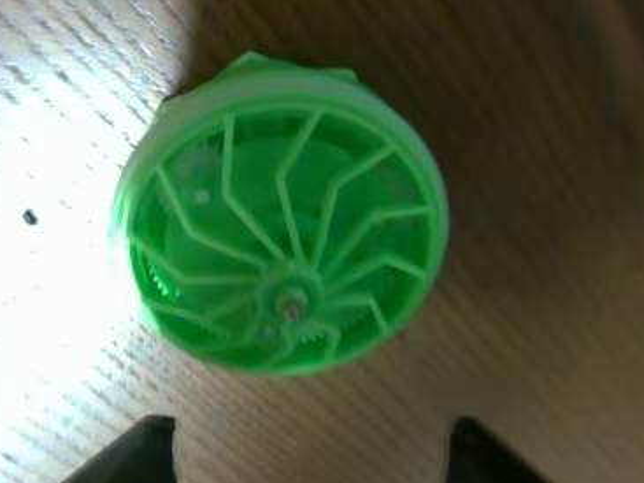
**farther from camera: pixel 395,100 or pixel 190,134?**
Pixel 395,100.

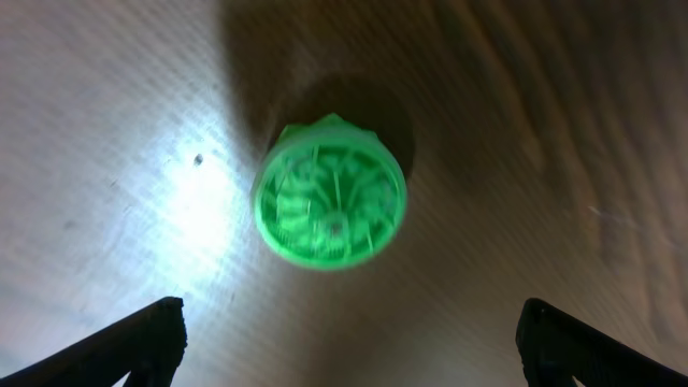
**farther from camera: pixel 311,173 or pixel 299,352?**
Pixel 299,352.

